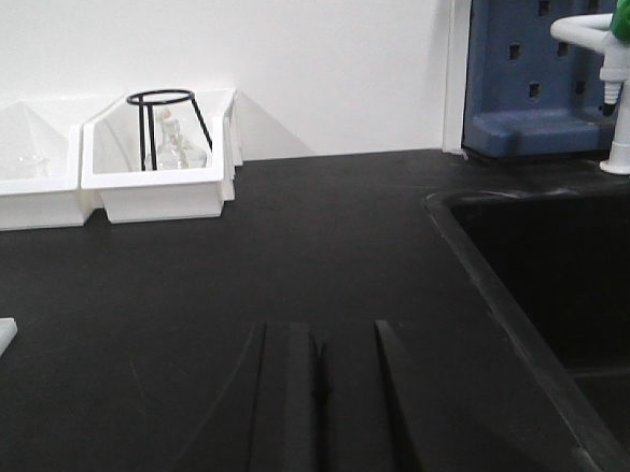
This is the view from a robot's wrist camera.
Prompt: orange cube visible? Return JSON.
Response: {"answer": false}

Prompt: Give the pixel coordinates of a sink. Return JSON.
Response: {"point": [555, 290]}

